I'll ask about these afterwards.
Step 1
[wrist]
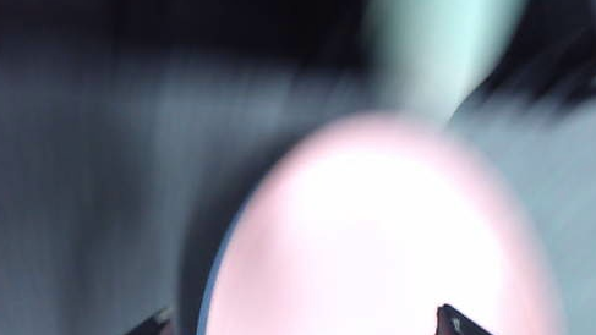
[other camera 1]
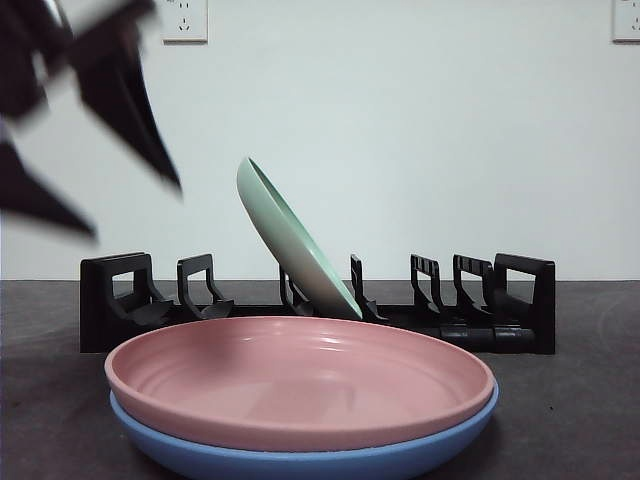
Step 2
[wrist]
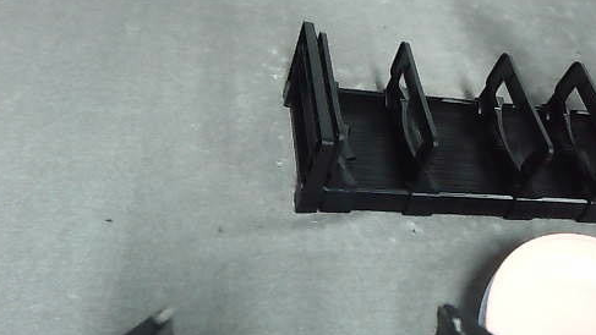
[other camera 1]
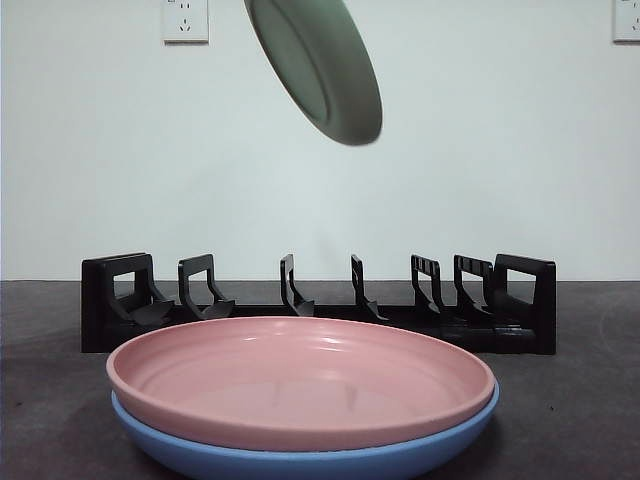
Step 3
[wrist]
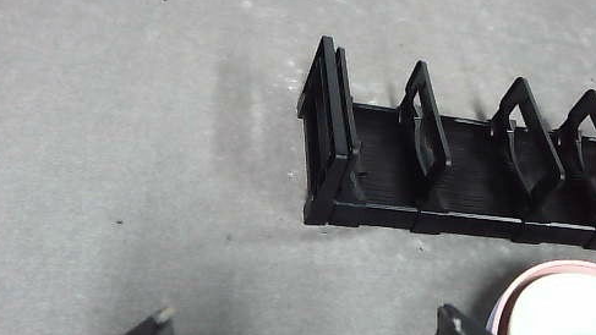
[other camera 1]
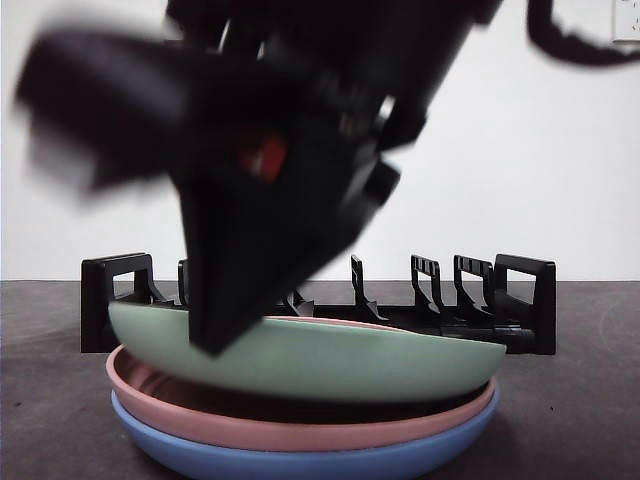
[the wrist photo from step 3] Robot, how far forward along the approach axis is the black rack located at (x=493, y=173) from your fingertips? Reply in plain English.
Looks like 33.7 cm.
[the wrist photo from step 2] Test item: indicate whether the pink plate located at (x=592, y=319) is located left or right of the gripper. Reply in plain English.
For the pink plate located at (x=592, y=319), it's right.
